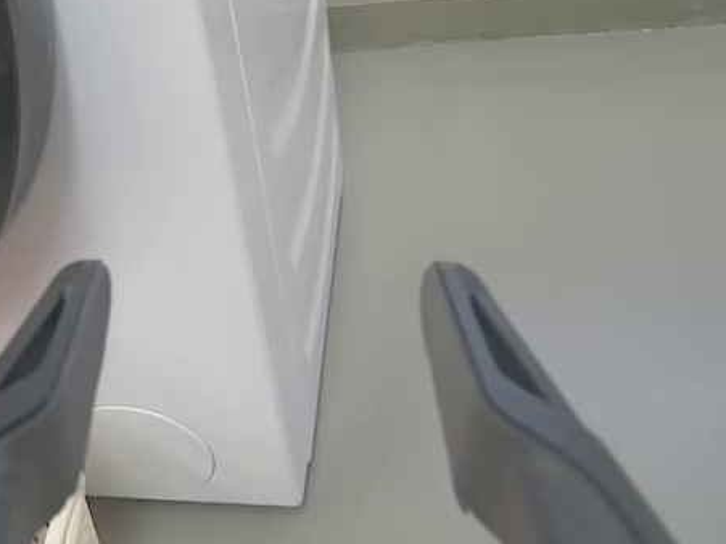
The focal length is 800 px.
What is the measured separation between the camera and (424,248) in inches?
29.42

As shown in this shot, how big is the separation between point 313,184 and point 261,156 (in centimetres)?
18.4

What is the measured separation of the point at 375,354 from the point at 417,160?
280 millimetres

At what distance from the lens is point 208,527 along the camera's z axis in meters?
0.56

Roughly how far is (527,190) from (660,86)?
0.26m

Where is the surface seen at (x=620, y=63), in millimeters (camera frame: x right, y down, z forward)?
(312, -254, 982)

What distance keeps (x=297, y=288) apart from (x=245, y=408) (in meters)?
0.09

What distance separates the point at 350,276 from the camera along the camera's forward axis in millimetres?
731

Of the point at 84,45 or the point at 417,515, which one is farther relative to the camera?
the point at 417,515

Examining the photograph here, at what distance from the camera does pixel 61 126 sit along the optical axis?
1.125 ft

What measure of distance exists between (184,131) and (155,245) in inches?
2.87

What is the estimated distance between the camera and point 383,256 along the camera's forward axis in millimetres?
748

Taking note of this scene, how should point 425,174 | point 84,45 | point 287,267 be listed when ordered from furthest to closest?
point 425,174, point 287,267, point 84,45

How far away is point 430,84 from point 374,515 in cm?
58.5

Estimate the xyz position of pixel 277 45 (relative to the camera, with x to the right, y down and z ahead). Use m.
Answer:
(-0.049, -0.135, 0.458)

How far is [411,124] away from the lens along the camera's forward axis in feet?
3.00

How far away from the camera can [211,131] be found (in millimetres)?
342

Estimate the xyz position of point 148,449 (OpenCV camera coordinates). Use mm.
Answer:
(-136, 113, 507)

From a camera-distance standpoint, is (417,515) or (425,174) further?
(425,174)

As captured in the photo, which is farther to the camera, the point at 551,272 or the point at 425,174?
the point at 425,174

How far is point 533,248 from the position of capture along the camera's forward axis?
746mm

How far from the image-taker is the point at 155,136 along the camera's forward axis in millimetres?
344

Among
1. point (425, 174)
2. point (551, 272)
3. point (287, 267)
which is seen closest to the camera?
point (287, 267)
